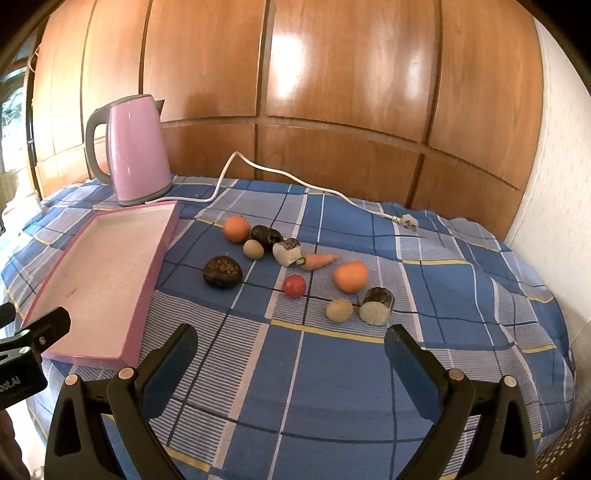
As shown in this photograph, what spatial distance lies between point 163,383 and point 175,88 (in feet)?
2.156

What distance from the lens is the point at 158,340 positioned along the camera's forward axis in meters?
0.184

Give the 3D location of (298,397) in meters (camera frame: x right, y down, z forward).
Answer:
(0.006, 0.115, 0.162)

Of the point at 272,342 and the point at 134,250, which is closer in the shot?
the point at 272,342

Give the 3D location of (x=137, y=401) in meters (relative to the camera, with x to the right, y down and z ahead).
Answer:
(-0.050, 0.047, 0.051)

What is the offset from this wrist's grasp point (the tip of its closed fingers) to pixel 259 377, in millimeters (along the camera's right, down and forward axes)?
(-27, 65, 44)

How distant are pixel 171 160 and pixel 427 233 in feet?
2.243

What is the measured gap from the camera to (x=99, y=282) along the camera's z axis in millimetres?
224

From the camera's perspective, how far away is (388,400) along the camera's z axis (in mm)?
159

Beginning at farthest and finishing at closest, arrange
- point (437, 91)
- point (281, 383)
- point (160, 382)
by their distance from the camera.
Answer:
point (437, 91)
point (281, 383)
point (160, 382)

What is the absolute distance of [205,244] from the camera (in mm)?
314

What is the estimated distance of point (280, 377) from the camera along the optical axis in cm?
17.6

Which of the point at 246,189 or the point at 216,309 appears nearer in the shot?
the point at 216,309

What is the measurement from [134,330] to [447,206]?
0.668 metres

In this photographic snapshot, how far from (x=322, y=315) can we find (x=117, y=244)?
0.333 metres

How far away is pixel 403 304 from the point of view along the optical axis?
25.8 cm

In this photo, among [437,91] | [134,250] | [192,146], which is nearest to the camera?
[134,250]

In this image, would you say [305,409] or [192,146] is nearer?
[305,409]

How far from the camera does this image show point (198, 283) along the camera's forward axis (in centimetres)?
25.5

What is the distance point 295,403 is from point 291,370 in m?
0.031

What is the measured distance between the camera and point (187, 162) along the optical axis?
0.544 meters

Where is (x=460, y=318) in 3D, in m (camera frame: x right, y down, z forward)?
(0.233, 0.083, 0.238)

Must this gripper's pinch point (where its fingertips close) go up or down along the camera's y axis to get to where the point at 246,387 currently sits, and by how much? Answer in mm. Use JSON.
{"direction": "down", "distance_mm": 71}

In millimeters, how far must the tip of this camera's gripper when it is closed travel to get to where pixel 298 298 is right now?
128

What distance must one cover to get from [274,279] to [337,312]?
0.093 metres

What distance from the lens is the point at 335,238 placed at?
363 mm

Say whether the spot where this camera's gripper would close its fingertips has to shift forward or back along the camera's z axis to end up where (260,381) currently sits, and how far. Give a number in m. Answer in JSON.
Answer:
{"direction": "forward", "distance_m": 0.041}
